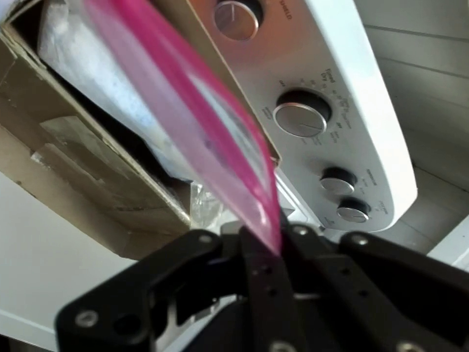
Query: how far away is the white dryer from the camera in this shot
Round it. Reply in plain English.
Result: Maybe 40 cm.
